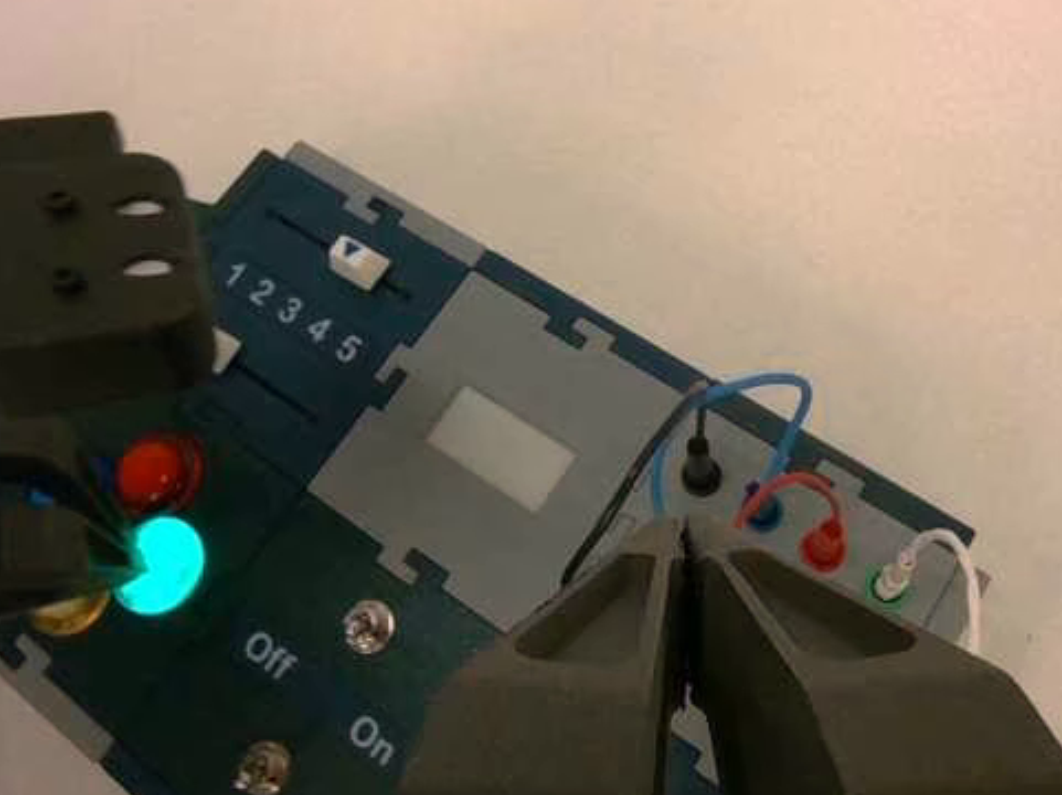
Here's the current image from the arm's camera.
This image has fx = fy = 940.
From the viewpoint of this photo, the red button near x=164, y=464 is 33.4 cm away.
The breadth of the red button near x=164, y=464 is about 2.9 cm.
